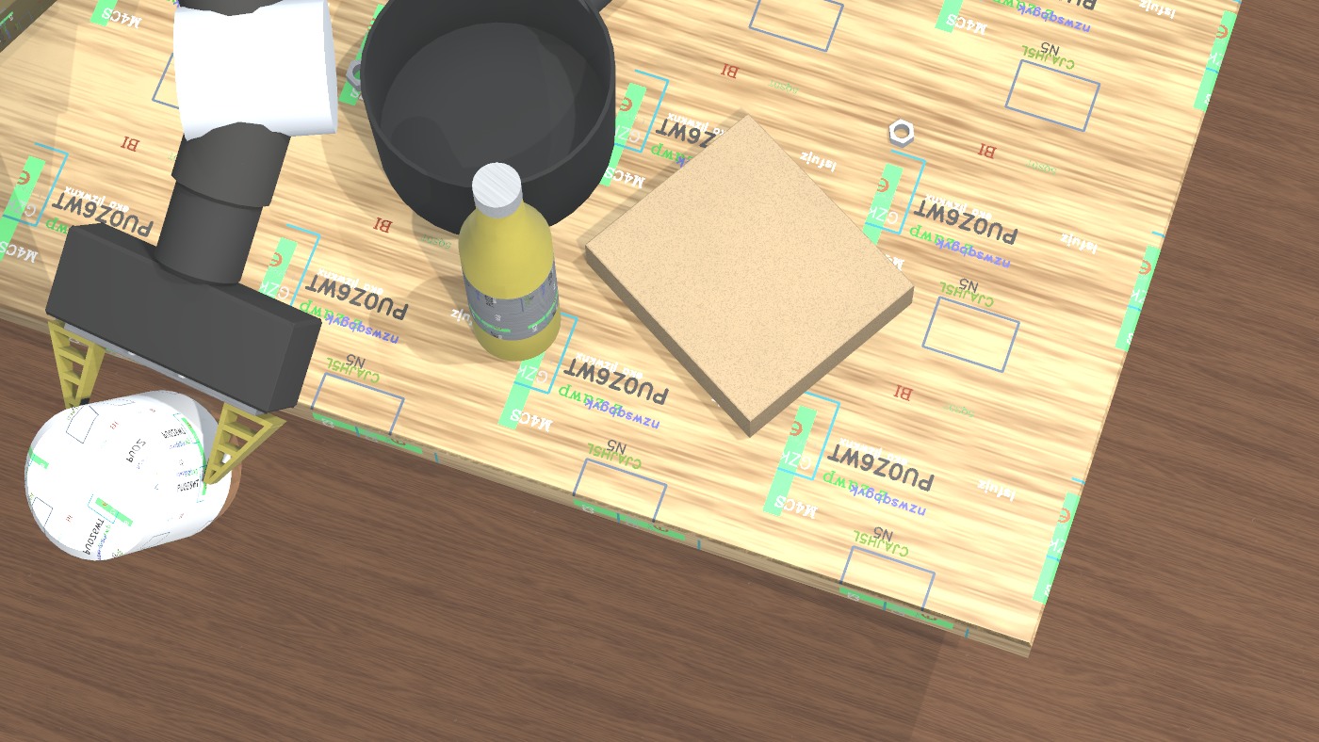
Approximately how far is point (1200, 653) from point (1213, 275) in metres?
0.366

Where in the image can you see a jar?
[126,474]

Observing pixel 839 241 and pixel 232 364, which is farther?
pixel 839 241

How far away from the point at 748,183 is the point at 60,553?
106.7 centimetres

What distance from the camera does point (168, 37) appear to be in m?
2.433

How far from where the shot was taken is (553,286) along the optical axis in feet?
7.462

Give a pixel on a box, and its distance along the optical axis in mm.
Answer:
(749, 274), 2328 mm

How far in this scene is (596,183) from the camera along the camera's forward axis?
7.818 feet

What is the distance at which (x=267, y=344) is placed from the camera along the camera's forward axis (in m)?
1.928

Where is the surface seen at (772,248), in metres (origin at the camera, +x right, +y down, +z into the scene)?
(0.075, -0.082, 2.334)

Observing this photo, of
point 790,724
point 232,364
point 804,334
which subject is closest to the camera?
point 232,364

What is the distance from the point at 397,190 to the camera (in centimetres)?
238.2

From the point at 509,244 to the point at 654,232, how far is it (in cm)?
17.8

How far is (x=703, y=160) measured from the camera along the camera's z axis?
2.357 meters

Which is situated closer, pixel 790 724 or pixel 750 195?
pixel 750 195

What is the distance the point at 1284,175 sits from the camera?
3.289 metres

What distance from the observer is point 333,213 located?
238.5 cm

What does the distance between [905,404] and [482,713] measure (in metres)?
0.899

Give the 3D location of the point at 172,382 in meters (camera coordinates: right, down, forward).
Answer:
(-0.451, 0.011, 3.234)
